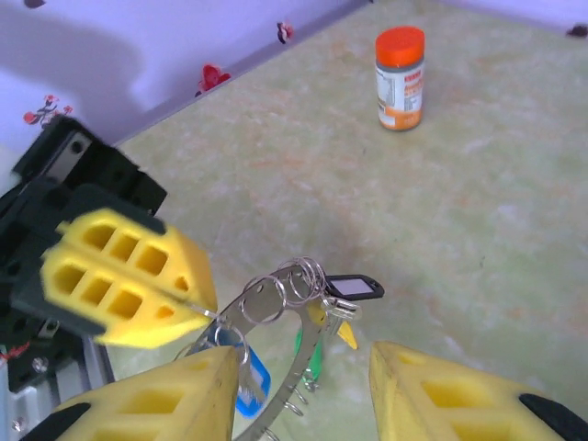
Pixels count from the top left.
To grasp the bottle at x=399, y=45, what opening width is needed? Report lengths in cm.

Around 5 cm

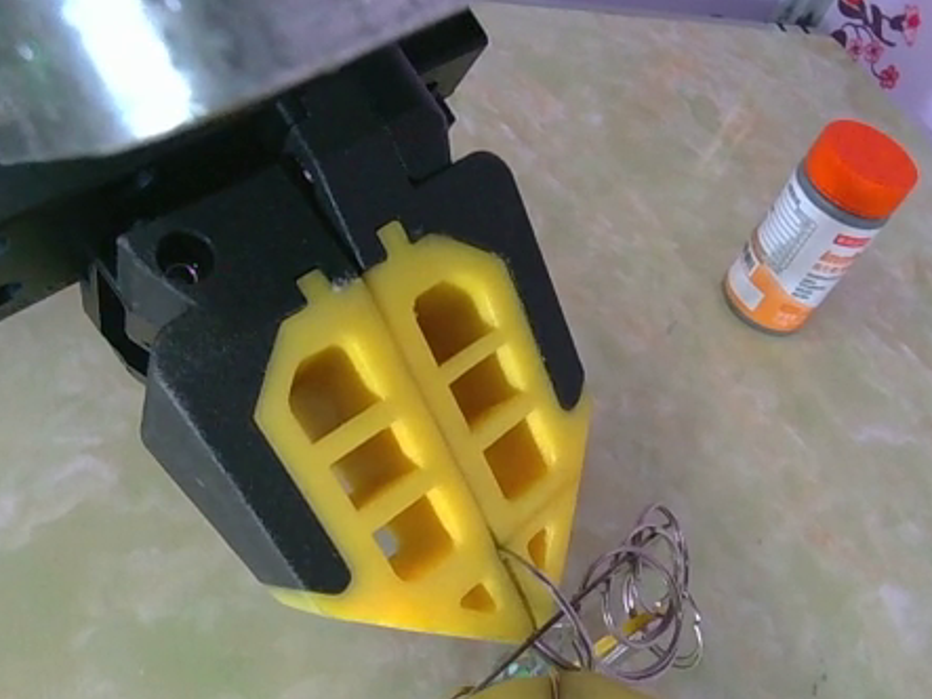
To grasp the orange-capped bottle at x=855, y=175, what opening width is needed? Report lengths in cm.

Around 5 cm

